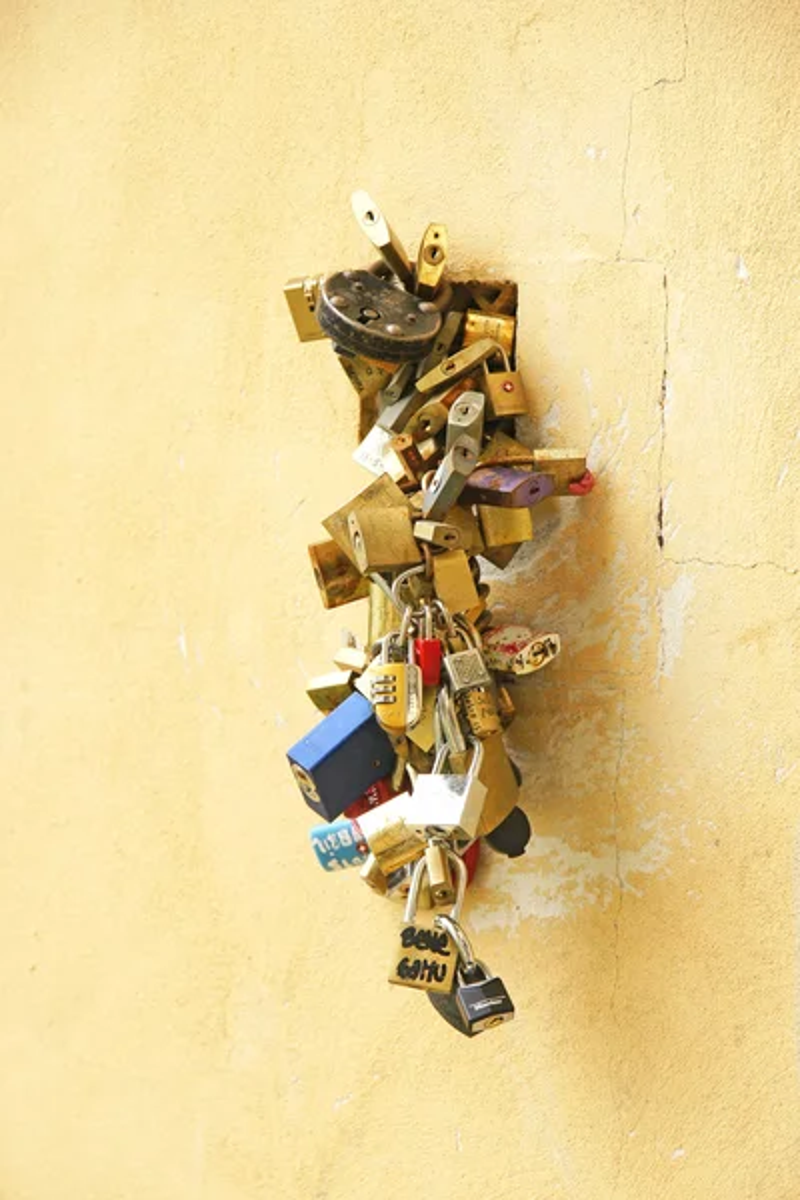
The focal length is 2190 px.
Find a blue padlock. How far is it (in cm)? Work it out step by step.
Position in the image: (341, 757)
Edges: (311, 807), (371, 705)
Apparent size = sqrt((371 - 311)^2 + (807 - 705)^2) = 118 px
Actual size ≈ 6.4 cm
Depth = focal length * actual size / apparent size = 2190 * 6.4 / 118 = 118.8 cm
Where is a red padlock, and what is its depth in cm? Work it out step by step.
Position in the image: (429, 653)
Edges: (427, 609), (431, 687)
Apparent size = sqrt((431 - 427)^2 + (687 - 609)^2) = 78 px
Actual size ≈ 4.1 cm
Depth = focal length * actual size / apparent size = 2190 * 4.1 / 78 = 115.1 cm
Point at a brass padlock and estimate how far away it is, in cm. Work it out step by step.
Position in the image: (427, 941)
Edges: (419, 987), (451, 853)
Apparent size = sqrt((451 - 419)^2 + (987 - 853)^2) = 138 px
Actual size ≈ 7.0 cm
Depth = focal length * actual size / apparent size = 2190 * 7.0 / 138 = 111.1 cm
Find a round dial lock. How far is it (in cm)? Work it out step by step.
Position in the image: (377, 317)
Edges: (321, 297), (435, 339)
Apparent size = sqrt((435 - 321)^2 + (339 - 297)^2) = 121 px
Actual size ≈ 6.7 cm
Depth = focal length * actual size / apparent size = 2190 * 6.7 / 121 = 121.3 cm
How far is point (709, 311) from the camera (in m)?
1.169
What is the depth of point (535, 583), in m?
1.246
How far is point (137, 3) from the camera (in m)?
1.493
